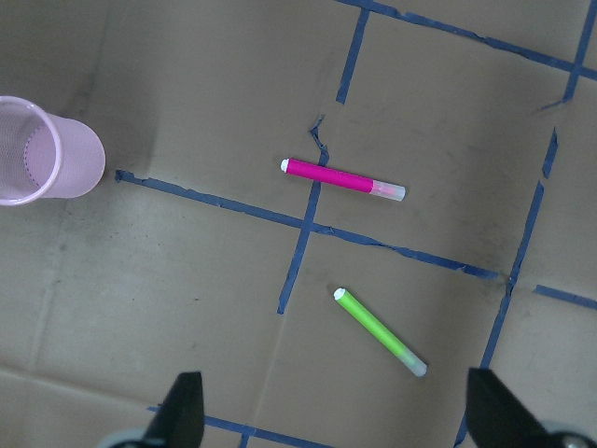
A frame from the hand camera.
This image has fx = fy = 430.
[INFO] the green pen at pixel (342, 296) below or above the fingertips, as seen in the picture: Above
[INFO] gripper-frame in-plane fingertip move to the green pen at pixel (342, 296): 3.3 cm to the right, 4.7 cm down
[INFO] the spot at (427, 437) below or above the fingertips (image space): Below
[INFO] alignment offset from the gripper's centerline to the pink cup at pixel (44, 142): 27.8 cm to the left, 11.6 cm up
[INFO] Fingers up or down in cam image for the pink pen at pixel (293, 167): Up
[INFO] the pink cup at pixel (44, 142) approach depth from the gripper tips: 29.8 cm
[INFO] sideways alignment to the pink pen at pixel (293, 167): 2.0 cm to the left
